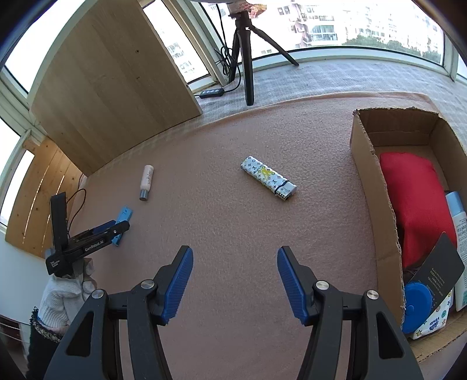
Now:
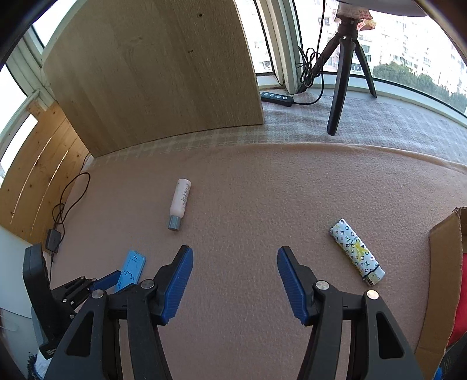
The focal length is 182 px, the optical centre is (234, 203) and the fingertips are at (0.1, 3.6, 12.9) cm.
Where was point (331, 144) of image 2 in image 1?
[247, 111]
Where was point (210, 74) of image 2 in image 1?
[155, 89]
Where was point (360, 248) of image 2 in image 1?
[266, 171]
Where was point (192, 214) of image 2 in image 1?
[155, 186]
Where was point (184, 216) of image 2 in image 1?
[150, 189]
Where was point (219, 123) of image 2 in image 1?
[170, 123]
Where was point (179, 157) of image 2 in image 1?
[147, 153]
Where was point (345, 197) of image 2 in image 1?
[256, 142]
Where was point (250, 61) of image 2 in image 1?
[178, 73]
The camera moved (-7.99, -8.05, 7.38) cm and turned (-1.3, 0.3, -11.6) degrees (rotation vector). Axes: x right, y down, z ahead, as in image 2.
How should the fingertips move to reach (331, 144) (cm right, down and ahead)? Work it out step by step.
Match in image 1: (247, 111)
Lens distortion: too large to triangulate
Depth ≈ 21.5 cm
Right of the camera ≈ 13.4 cm
Down from the camera ≈ -8.2 cm
Offset = (right, down, depth) - fingertips = (13.4, -8.2, 21.5) - (0.1, 3.6, 12.9) = (13.3, -11.8, 8.6) cm
Would the fingertips close on that exact spot? no
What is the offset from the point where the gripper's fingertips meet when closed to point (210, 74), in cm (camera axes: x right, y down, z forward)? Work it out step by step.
Match in image 1: (155, 89)
Lens distortion: too large to triangulate
Depth ≈ 21.9 cm
Right of the camera ≈ -3.6 cm
Down from the camera ≈ -19.3 cm
Offset = (right, down, depth) - fingertips = (-3.6, -19.3, 21.9) - (0.1, 3.6, 12.9) = (-3.7, -22.9, 9.0) cm
Would the fingertips close on that exact spot? no
